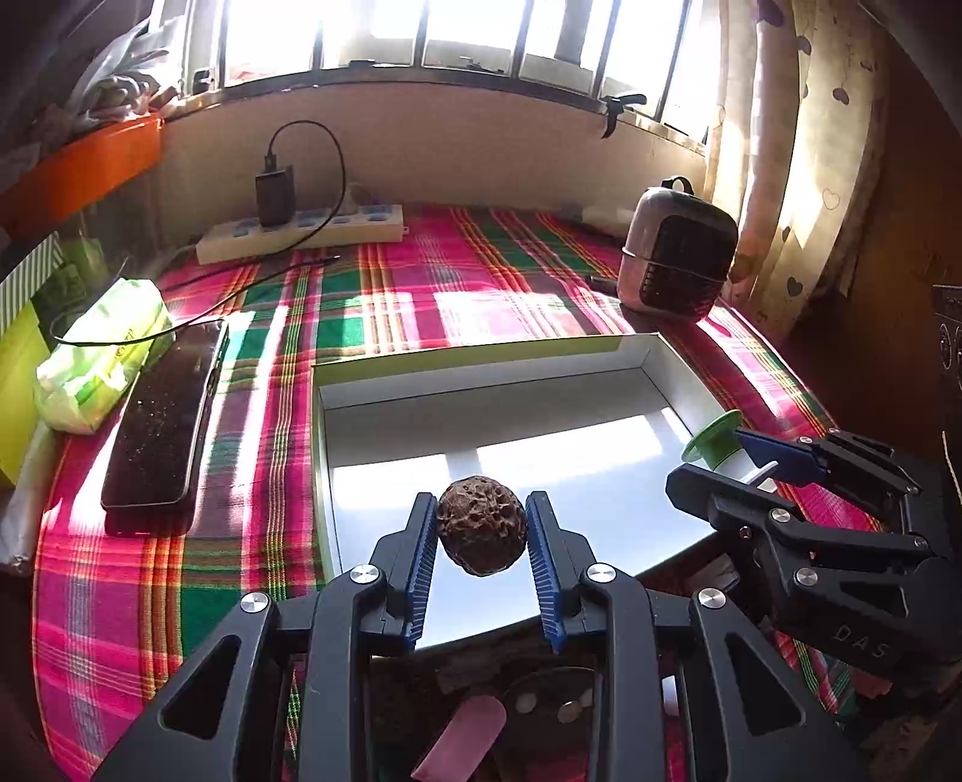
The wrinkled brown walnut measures 1.1 in across.
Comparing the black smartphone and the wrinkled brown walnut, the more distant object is the black smartphone.
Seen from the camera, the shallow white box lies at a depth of 9.1 in.
